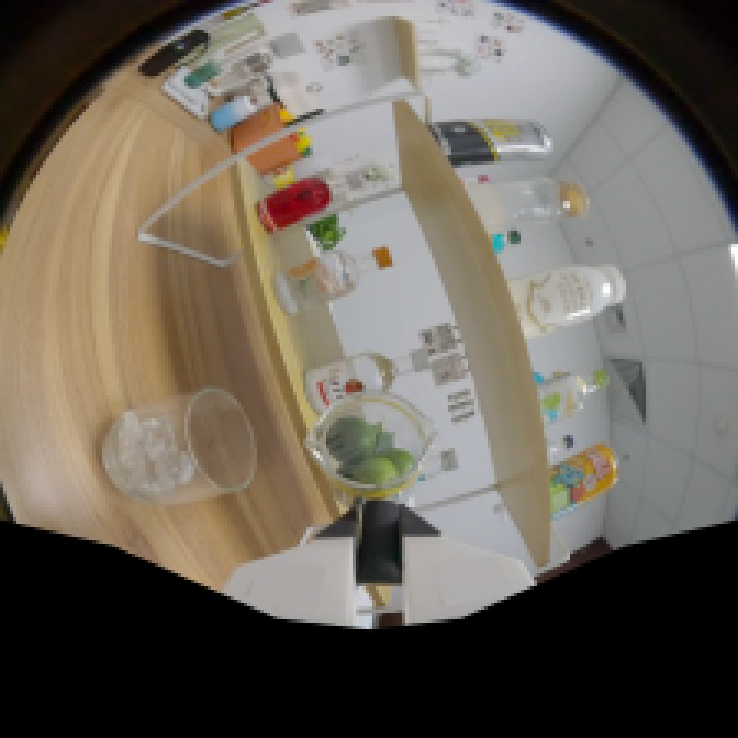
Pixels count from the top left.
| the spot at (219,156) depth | 0.436 m. |
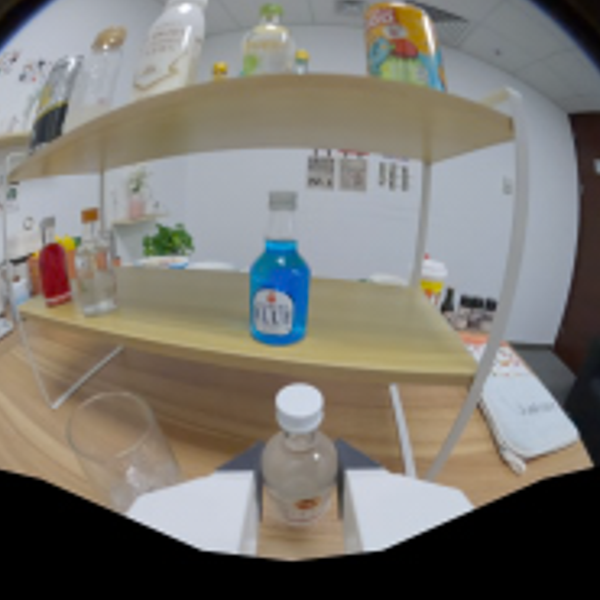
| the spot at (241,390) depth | 0.376 m. |
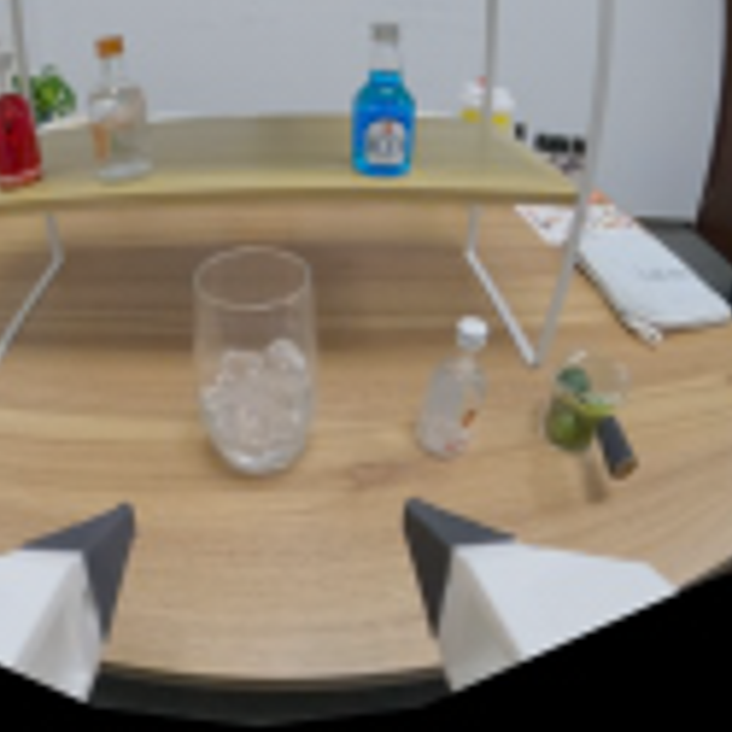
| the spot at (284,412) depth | 0.284 m. |
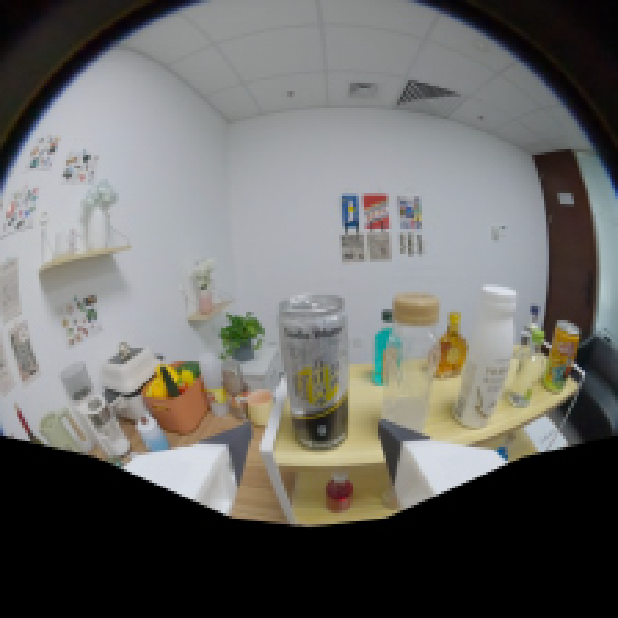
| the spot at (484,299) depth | 0.176 m. |
